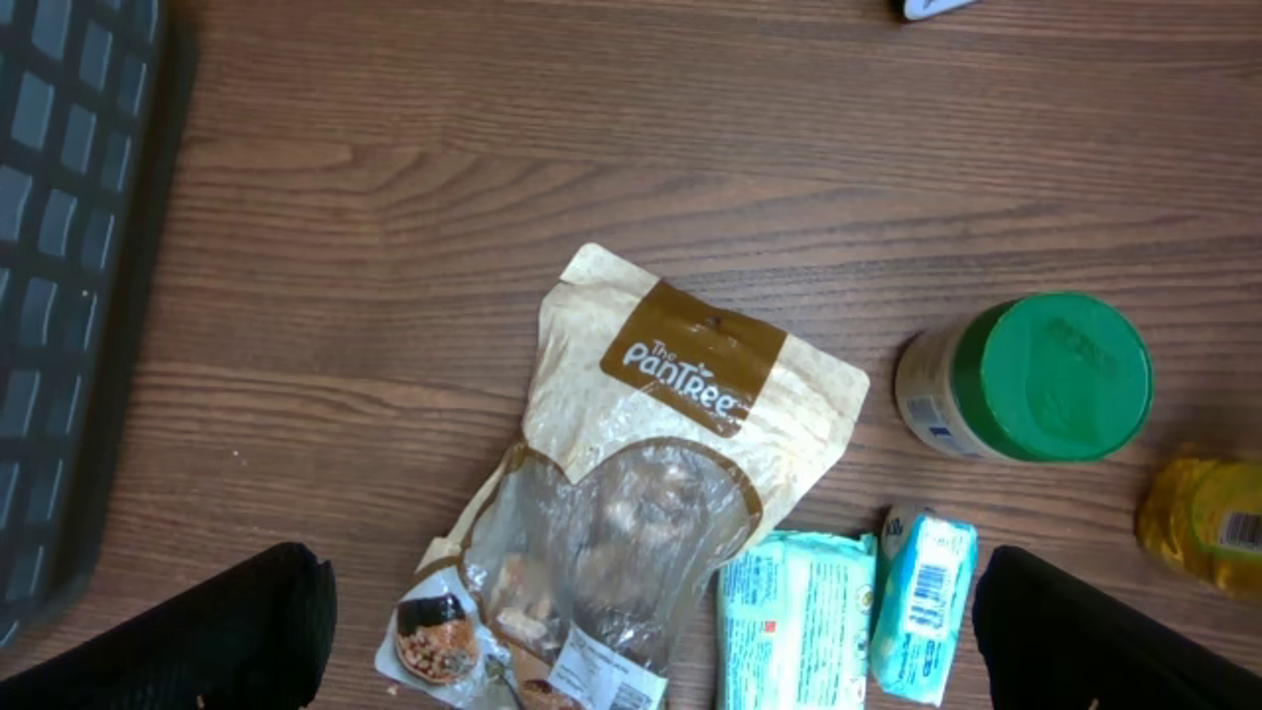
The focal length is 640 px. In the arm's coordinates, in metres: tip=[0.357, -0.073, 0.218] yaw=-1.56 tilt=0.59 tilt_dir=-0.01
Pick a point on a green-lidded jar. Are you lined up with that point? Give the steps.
Green-lidded jar: at (1022, 383)
Where the gripper would land: (622, 492)
Error right in the image ≈ 0.151 m
Error up in the image ≈ 0.046 m
Image right, in the arm's axes = (cos(yaw), sin(yaw)) = (cos(-1.56), sin(-1.56)) = (0.011, -1.000)
Image up, in the arm's axes = (-sin(yaw), cos(yaw)) = (1.000, 0.011)
Move = error right × image right + error up × image up = 0.151 × (0.011, -1.000) + 0.046 × (1.000, 0.011) = (0.048, -0.150) m
New position = tip + move = (0.357, -0.073) + (0.048, -0.150) = (0.405, -0.223) m
Distance to move = √(0.048² + (-0.150)²) = 0.157 m
Lined up (within 0.02 m)? 0.157 ≥ 0.02, so no
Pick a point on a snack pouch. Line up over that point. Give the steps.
Snack pouch: at (795, 584)
Where the gripper would land: (622, 492)
Error right in the image ≈ 0.079 m
Error up in the image ≈ -0.040 m
Image right, in the arm's axes = (cos(yaw), sin(yaw)) = (cos(-1.56), sin(-1.56)) = (0.011, -1.000)
Image up, in the arm's axes = (-sin(yaw), cos(yaw)) = (1.000, 0.011)
Move = error right × image right + error up × image up = 0.079 × (0.011, -1.000) + (-0.040) × (1.000, 0.011) = (-0.039, -0.079) m
New position = tip + move = (0.357, -0.073) + (-0.039, -0.079) = (0.318, -0.152) m
Distance to move = √((-0.039)² + (-0.079)²) = 0.088 m
Lined up before the move (within 0.02 m)? 0.088 ≥ 0.02, so no
